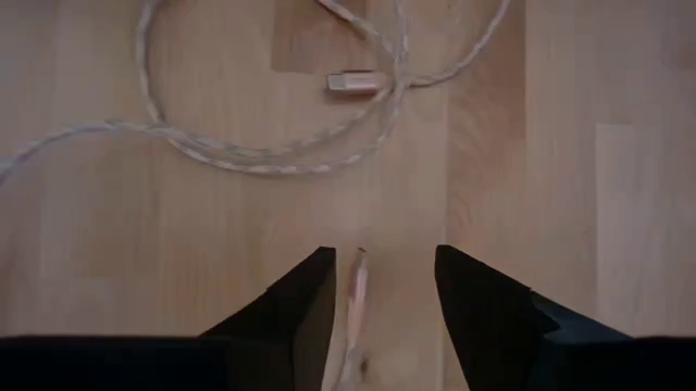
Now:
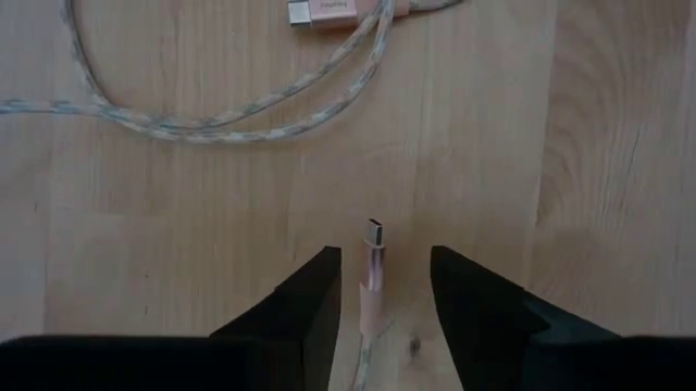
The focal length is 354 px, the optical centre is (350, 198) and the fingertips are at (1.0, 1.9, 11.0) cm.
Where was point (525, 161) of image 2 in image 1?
[434, 215]
